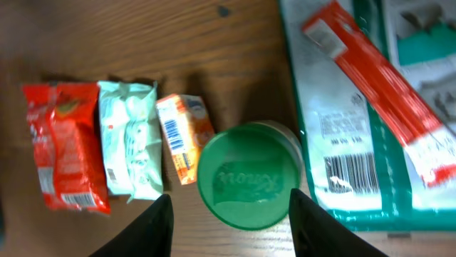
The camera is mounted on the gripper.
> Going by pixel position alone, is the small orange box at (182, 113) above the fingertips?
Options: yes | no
yes
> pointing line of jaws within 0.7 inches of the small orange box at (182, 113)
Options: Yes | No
No
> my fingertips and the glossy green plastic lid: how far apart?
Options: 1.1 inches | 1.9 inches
1.9 inches
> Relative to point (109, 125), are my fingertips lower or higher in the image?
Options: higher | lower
lower
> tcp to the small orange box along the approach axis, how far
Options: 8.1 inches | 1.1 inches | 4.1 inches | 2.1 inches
4.1 inches
